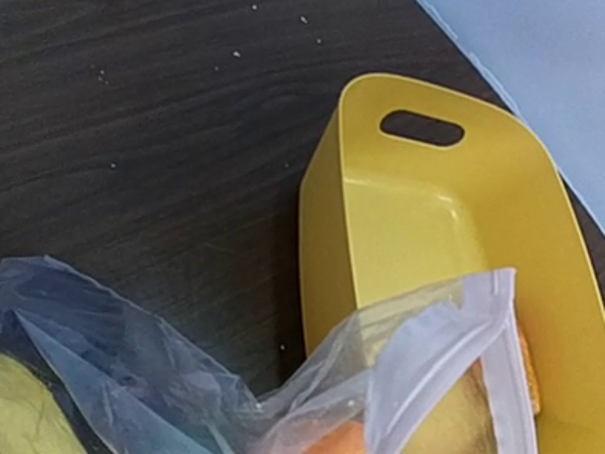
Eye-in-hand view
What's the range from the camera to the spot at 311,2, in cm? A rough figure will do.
59 cm
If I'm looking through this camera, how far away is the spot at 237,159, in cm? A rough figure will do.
44 cm
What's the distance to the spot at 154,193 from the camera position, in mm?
392 mm
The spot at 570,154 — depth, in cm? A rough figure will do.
64 cm
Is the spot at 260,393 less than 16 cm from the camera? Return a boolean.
false
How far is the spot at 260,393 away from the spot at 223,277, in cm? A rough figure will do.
9 cm
